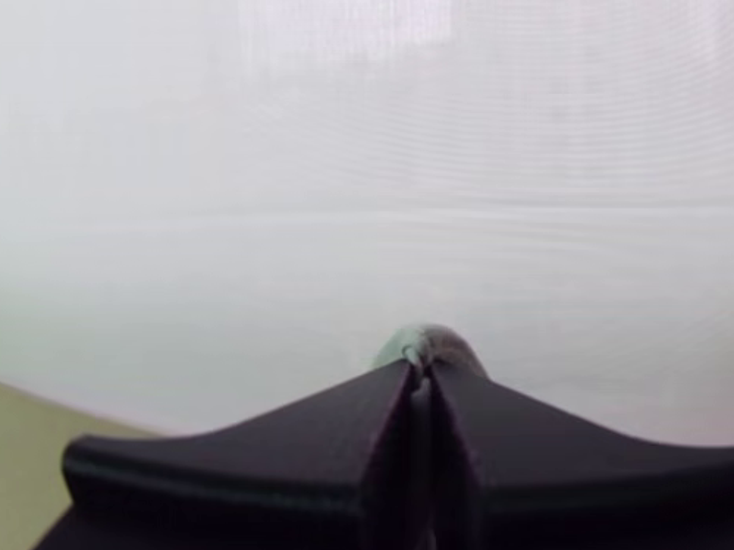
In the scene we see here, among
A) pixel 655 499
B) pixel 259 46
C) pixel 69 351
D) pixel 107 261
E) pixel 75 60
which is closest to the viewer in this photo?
pixel 655 499

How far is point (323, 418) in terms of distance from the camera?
0.07m

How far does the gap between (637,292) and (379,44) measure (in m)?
0.26

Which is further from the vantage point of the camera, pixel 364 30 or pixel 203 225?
pixel 203 225

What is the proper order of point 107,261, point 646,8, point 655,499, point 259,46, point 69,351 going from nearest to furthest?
point 655,499 → point 646,8 → point 259,46 → point 107,261 → point 69,351

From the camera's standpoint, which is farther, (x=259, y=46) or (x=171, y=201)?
(x=171, y=201)

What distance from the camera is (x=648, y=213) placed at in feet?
1.05

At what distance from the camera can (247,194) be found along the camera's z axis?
38.5cm

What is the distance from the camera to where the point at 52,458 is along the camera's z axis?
44.7cm

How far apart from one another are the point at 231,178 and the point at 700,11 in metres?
0.37

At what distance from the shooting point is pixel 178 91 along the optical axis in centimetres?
36.4

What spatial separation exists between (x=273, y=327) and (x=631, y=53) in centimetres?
35.2

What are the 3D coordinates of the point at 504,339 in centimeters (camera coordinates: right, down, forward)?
(10.6, 5.1, 38.2)

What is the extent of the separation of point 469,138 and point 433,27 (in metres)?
0.08

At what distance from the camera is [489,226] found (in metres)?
0.35

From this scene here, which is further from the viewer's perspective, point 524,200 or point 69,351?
point 69,351

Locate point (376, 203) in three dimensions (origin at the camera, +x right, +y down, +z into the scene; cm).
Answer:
(0.7, -5.2, 36.4)

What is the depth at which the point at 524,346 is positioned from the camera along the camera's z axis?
0.38 metres

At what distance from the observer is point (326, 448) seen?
5.3 centimetres

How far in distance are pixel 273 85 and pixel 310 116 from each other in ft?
0.12

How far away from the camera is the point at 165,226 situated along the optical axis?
0.41m

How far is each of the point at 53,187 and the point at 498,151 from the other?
0.42 meters

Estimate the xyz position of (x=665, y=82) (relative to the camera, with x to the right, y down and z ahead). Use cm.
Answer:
(20.1, -13.0, 28.1)
